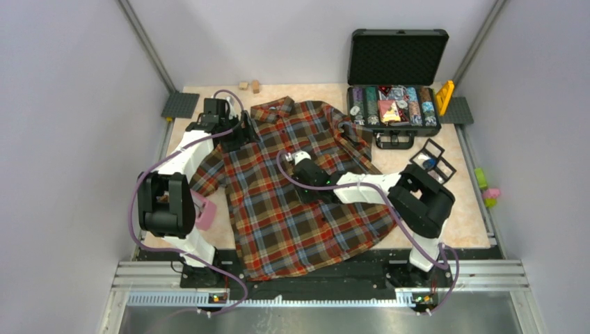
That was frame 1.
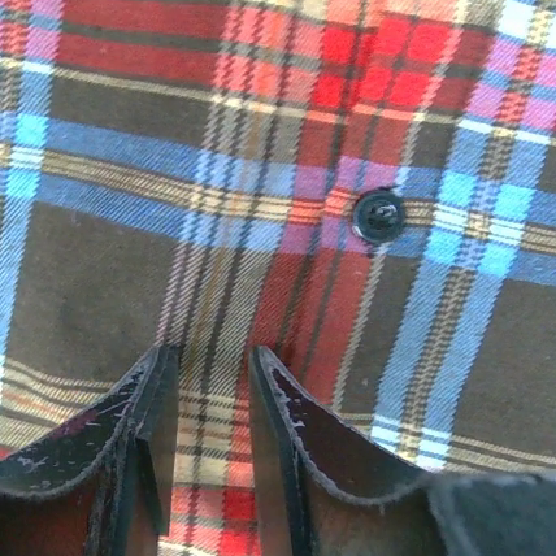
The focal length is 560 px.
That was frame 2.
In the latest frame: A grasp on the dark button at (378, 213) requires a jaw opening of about 13 mm.
